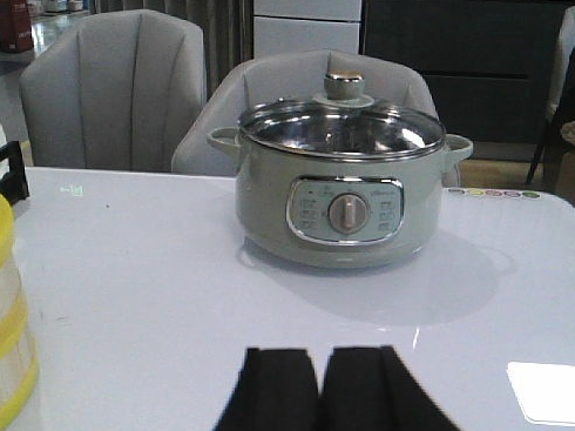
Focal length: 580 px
<question>What's the actual width across the pot @ (343, 166)? I need it in cm.</question>
<answer>25.1 centimeters.</answer>
<question>From where this photo was taken, how far away is the lid @ (356, 127)? I need it in cm.</question>
<answer>64.7 centimeters.</answer>
<question>Give the depth of the pot @ (343, 166) relative to the camera. I need it in cm.</question>
<answer>56.3 centimeters.</answer>
